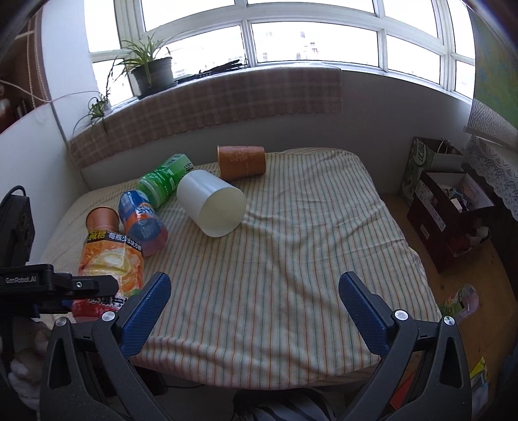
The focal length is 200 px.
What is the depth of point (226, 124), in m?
0.478
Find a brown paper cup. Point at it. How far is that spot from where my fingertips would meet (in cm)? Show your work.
Where the fingertips would meet: pixel (256, 270), depth: about 12.9 cm
Brown paper cup: pixel (241, 162), depth: about 33.5 cm
Forward = object depth - fingertip depth = 33.5 - 12.9 = 20.6 cm
Right of the fingertips: about -2.4 cm
Down from the fingertips: about -12.8 cm
Distance = sqrt(forward^2 + right^2 + down^2) = sqrt(20.6^2 + (-2.4)^2 + (-12.8)^2) = 24.4 cm
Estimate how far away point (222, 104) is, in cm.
44.2
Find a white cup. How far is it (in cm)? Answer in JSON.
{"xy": [210, 202], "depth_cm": 23.7}
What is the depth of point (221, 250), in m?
0.258
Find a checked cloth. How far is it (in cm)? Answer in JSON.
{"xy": [210, 107], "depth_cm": 44.5}
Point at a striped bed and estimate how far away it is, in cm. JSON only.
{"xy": [291, 259], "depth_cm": 22.5}
